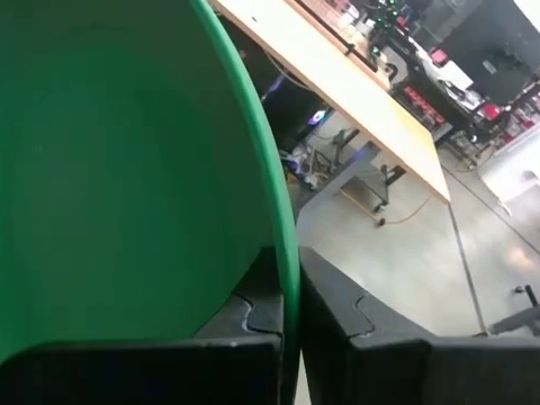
* **closer to camera (point (156, 83) vs point (459, 64)):** point (156, 83)
* **d(point (357, 253), point (317, 53)):** 1.27 metres
* **camera range to point (453, 101):** 2.31 metres
* **closer to camera (point (317, 53) vs point (357, 253)):** point (317, 53)
* **measured depth of point (313, 230):** 2.27 metres
* **depth of point (482, 20):** 2.13 metres
